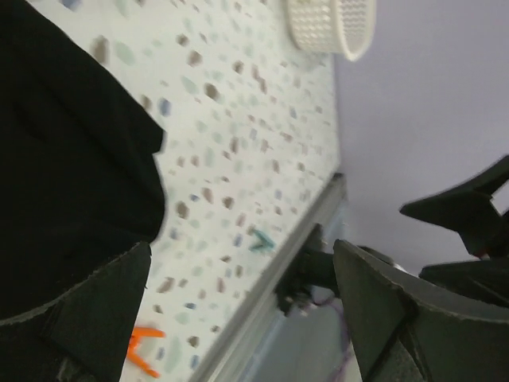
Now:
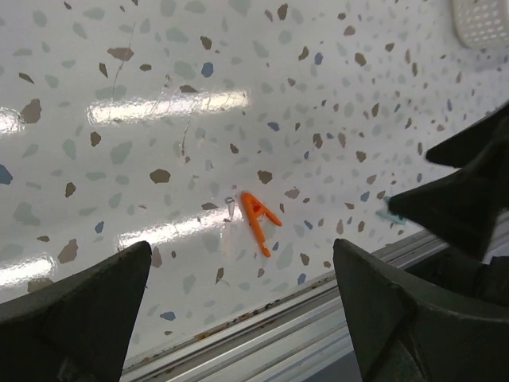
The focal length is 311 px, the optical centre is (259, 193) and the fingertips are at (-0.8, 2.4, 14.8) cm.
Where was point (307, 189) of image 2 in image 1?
[182, 270]
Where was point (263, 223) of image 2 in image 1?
[140, 347]
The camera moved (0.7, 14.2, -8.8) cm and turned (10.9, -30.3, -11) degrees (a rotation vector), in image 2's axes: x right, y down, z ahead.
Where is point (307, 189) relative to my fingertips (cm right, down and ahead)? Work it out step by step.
In image 1: (182, 270)
Lens distortion: small
With the camera's turn undone = (182, 270) rotated by (-10.9, 30.3, 11) degrees = (330, 336)
Shift in y = 336 − 189 = 147 px
Pixels from centre = 336 − 193 = 143 px
Depth = (focal length × move down − pixels from centre × move ahead) / shift = (311 × 14.2 − 143 × (-8.8)) / 147 = (4416.2 − (-1258.4)) / 147 = 5674.6 / 147 = 38.6 cm
Right of the camera = (x − centre x) × depth / focal length = (307 − 259) × 38.6 / 311 = 6.0 cm
Down from the camera = (y − centre y) × depth / focal length = (189 − 193) × 38.6 / 311 = -0.5 cm
Offset = (right, down, depth) − fingertips = (6.0, -0.5, 38.6) − (-0.8, 2.4, 14.8) = (6.8, -2.9, 23.8) cm
Would the fingertips close on that exact spot? no
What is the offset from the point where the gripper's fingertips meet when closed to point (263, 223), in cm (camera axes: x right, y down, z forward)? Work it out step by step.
In image 1: (140, 347)
Lens distortion: small
With the camera's turn undone = (140, 347) rotated by (-10.9, 30.3, 11) degrees = (273, 401)
Shift in y = 401 − 223 = 178 px
Pixels from centre = 401 − 193 = 208 px
Depth = (focal length × move down − pixels from centre × move ahead) / shift = (311 × 14.2 − 208 × (-8.8)) / 178 = (4416.2 − (-1830.4)) / 178 = 6246.6 / 178 = 35.1 cm
Right of the camera = (x − centre x) × depth / focal length = (263 − 259) × 35.1 / 311 = 0.5 cm
Down from the camera = (y − centre y) × depth / focal length = (223 − 193) × 35.1 / 311 = 3.4 cm
Offset = (right, down, depth) − fingertips = (0.5, 3.4, 35.1) − (-0.8, 2.4, 14.8) = (1.3, 1.0, 20.3) cm
Would the fingertips close on that exact spot? no
